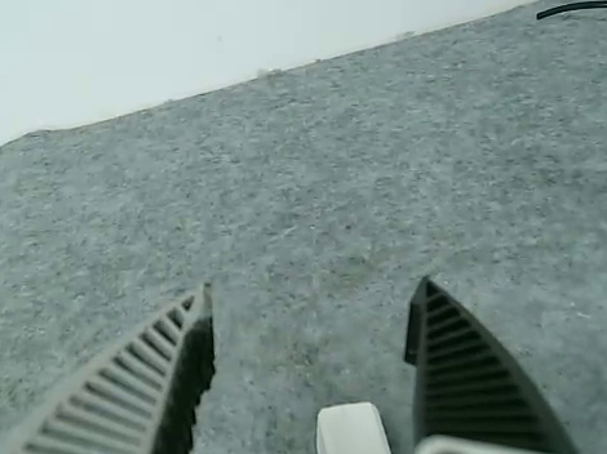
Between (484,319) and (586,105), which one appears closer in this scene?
(484,319)

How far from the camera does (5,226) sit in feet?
1.157

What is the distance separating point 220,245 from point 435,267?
0.370 ft

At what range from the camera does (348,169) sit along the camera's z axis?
35.0 centimetres

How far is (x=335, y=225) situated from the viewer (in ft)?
1.033

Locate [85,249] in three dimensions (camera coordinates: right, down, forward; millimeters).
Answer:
(-123, 13, 326)

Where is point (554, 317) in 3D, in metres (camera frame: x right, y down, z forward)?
(0.107, 0.038, 0.256)

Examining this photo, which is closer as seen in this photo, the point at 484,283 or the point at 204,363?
the point at 204,363

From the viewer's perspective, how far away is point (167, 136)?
405 mm

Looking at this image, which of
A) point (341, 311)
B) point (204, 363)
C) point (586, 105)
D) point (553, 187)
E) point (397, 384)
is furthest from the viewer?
point (586, 105)

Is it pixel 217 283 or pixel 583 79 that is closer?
pixel 217 283

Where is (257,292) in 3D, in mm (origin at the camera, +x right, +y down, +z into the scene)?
(-23, 32, 286)

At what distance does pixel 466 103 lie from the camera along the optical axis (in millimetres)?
386

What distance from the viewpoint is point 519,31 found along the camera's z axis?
0.451m

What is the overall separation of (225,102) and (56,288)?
0.190m

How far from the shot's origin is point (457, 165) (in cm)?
34.0

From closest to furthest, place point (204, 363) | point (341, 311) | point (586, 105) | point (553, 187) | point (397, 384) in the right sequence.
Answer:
point (204, 363)
point (397, 384)
point (341, 311)
point (553, 187)
point (586, 105)

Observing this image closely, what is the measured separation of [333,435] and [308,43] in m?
0.325

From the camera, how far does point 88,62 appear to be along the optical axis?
0.408 metres

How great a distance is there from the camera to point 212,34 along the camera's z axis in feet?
1.379

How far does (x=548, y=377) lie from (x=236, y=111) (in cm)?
27.1

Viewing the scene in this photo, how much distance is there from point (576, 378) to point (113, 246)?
23.6 cm

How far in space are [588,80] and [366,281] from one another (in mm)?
226
